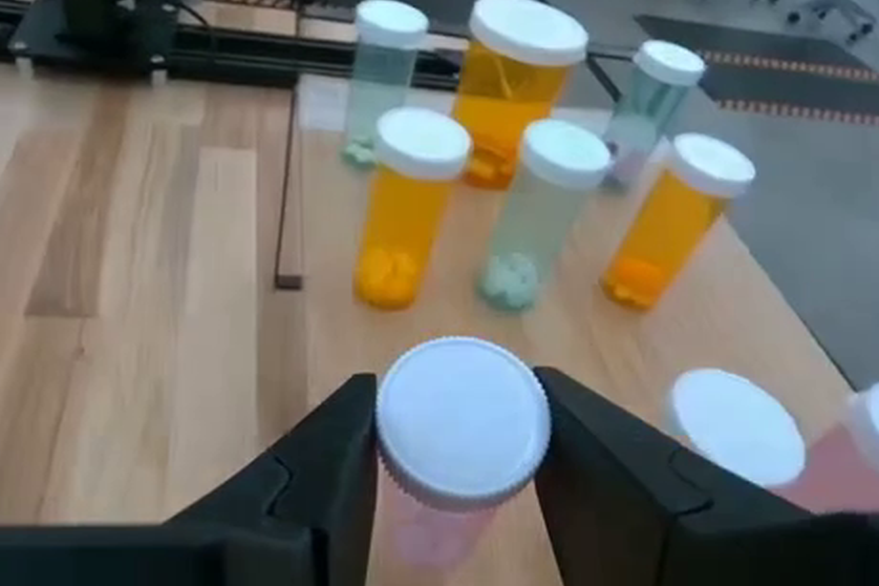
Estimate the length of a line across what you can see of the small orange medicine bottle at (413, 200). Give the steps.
Real size ~ 6.5 cm
Endpoints: (397, 309), (427, 111)
Size in pixels = sqrt((427 - 397)**2 + (309 - 111)**2) = 200 px
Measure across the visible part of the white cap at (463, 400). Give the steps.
Real size ~ 2.7 cm
Endpoints: (463, 338), (463, 510)
Size in pixels = 510 - 338 = 172 px
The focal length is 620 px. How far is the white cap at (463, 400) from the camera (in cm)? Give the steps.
Depth = focal length * real size / size in pixels = 620 * 2.7 / 172 = 9.7 cm
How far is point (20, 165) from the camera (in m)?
0.442
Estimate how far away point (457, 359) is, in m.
0.099
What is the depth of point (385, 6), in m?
0.234
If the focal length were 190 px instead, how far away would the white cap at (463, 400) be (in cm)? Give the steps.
Depth = focal length * real size / size in pixels = 190 * 2.7 / 172 = 3.0 cm
